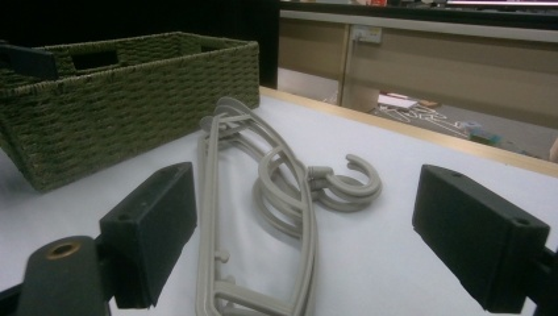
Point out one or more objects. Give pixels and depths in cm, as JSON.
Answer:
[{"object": "basket", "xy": [133, 92], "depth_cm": 37.5}]

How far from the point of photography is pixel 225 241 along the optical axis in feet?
0.883

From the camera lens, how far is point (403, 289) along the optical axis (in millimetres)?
225

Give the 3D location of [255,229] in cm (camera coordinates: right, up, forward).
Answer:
(-2.2, -7.1, 28.2)

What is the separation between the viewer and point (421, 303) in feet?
0.700

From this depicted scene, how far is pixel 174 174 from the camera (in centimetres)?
8.7

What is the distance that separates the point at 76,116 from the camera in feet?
1.095

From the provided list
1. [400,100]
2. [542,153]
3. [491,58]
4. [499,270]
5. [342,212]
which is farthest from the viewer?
[400,100]

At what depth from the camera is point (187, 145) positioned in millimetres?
431

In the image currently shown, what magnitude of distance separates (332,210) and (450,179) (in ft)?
0.732

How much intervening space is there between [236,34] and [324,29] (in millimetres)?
946

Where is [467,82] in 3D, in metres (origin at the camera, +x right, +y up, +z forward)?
(0.995, 0.397, 1.493)

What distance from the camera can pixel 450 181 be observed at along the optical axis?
0.085 meters

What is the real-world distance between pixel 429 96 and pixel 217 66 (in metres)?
1.551

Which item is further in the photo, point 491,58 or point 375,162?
point 491,58

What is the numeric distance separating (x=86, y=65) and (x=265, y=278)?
56.6 cm

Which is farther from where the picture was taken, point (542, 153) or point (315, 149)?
point (542, 153)

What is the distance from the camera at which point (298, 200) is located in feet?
0.973
